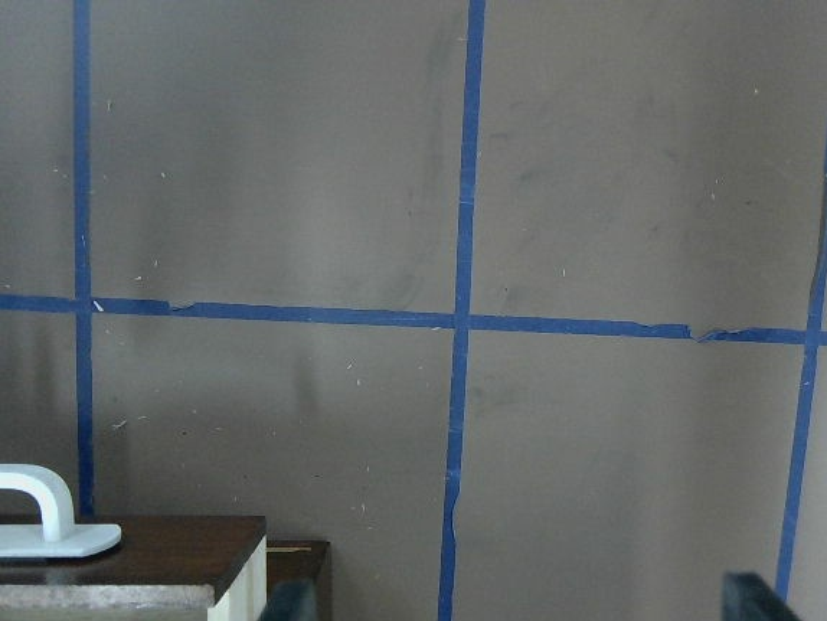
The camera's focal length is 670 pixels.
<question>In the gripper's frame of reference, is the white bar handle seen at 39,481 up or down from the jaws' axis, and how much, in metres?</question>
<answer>Go 0.023 m down.</answer>
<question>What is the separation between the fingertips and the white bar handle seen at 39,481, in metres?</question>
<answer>It measures 0.268 m.</answer>
